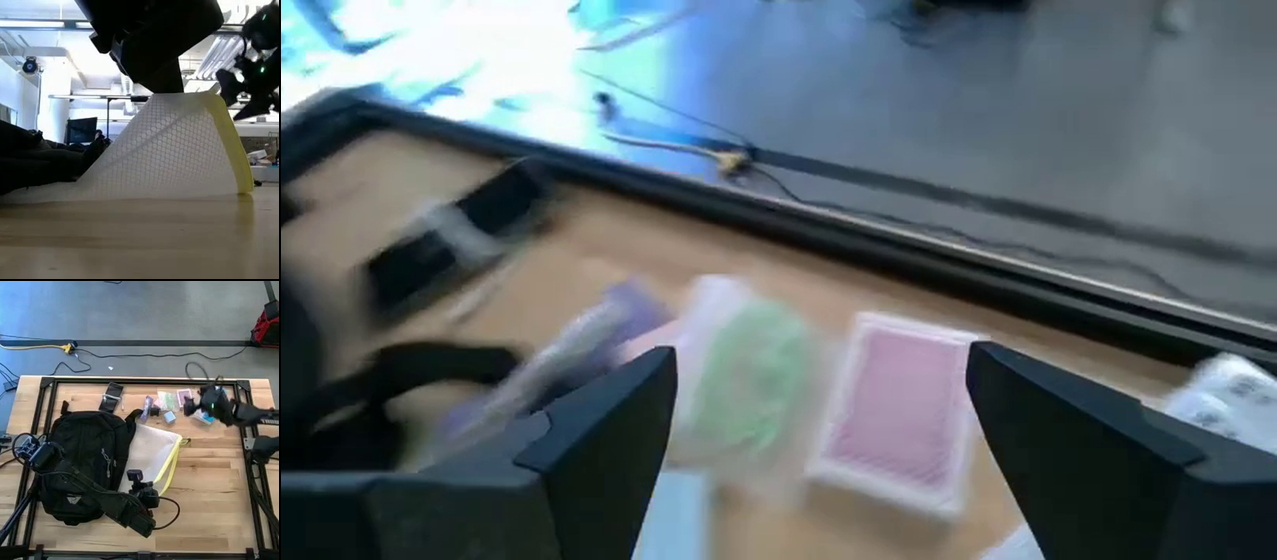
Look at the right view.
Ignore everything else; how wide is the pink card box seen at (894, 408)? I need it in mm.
The width of the pink card box seen at (894, 408) is 66 millimetres.
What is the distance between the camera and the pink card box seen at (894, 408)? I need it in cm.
The camera is separated from the pink card box seen at (894, 408) by 24.3 centimetres.
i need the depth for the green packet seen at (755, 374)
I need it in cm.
The distance from the camera to the green packet seen at (755, 374) is 28.1 centimetres.
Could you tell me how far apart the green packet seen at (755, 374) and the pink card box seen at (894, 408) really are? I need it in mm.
A string stretched from the green packet seen at (755, 374) to the pink card box seen at (894, 408) would measure 80 millimetres.
